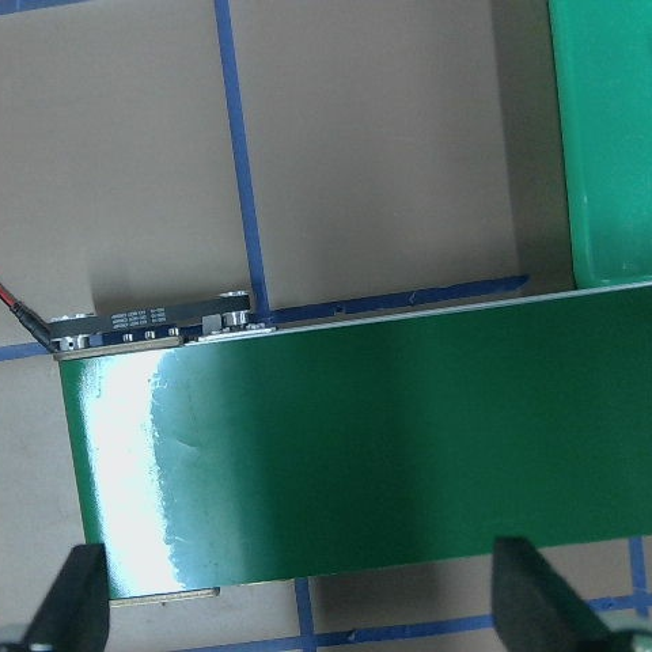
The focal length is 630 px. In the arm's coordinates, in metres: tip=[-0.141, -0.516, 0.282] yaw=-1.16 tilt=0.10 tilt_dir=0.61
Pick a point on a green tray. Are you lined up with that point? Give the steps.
Green tray: pixel (614, 46)
Going straight down, the gripper lands at: (277, 416)
Error right in the picture ≈ 0.237 m
Error up in the picture ≈ 0.238 m
Picture right, in the arm's axes = (cos(yaw), sin(yaw)) = (cos(-1.16), sin(-1.16)) = (0.399, -0.917)
Picture up, in the arm's axes = (-sin(yaw), cos(yaw)) = (0.917, 0.399)
Move = error right * picture right + error up * picture up = 0.237 * (0.399, -0.917) + 0.238 * (0.917, 0.399) = (0.313, -0.122) m
Target = tip + move = (-0.141, -0.516) + (0.313, -0.122) = (0.172, -0.638) m
Length of the move = sqrt(0.313^2 + (-0.122)^2) = 0.336 m
Lined up (within 0.02 m)? 0.336 >= 0.02, so no
